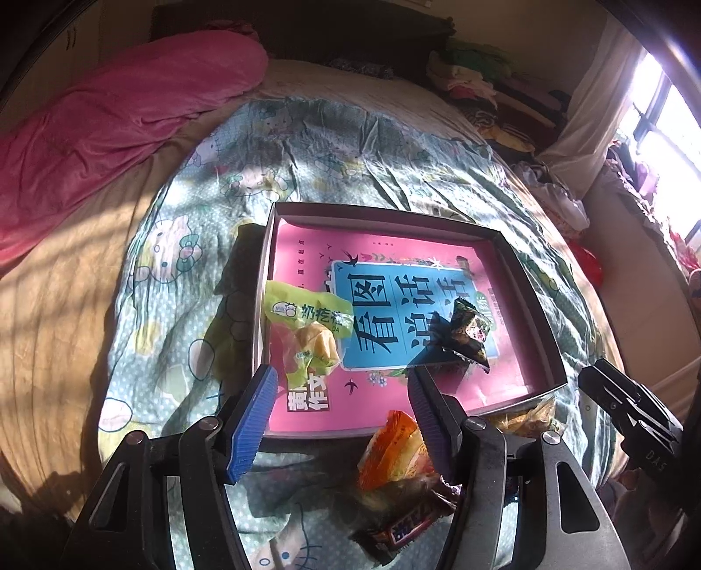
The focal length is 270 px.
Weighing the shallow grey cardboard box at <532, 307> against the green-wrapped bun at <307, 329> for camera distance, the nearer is the green-wrapped bun.
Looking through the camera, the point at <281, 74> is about 82.4cm away.
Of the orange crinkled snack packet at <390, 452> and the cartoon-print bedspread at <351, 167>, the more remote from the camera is the cartoon-print bedspread.
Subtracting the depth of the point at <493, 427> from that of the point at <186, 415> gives 8.0cm.
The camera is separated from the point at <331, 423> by 18.5cm.
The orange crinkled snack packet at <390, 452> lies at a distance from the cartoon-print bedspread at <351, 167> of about 39.3cm.
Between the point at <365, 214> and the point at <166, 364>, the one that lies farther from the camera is the point at <365, 214>.
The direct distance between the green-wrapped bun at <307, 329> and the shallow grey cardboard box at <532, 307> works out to 26.5cm.
